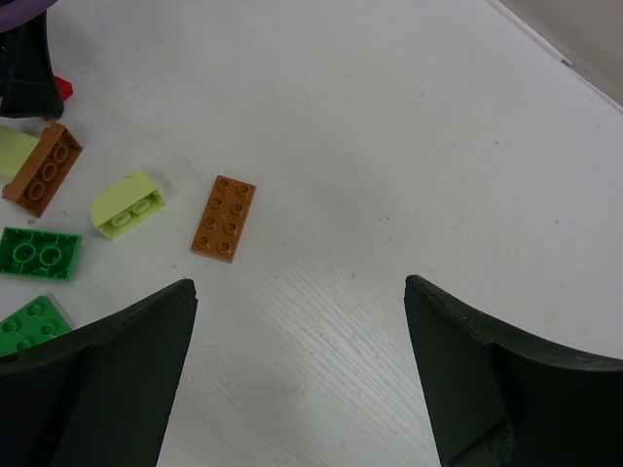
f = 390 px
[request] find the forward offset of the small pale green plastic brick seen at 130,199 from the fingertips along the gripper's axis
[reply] About 10.7 centimetres.
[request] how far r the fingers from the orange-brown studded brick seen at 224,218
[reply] 15.9 centimetres from the fingertips.
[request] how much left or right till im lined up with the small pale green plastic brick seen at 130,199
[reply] 11.9 centimetres to the left or so.
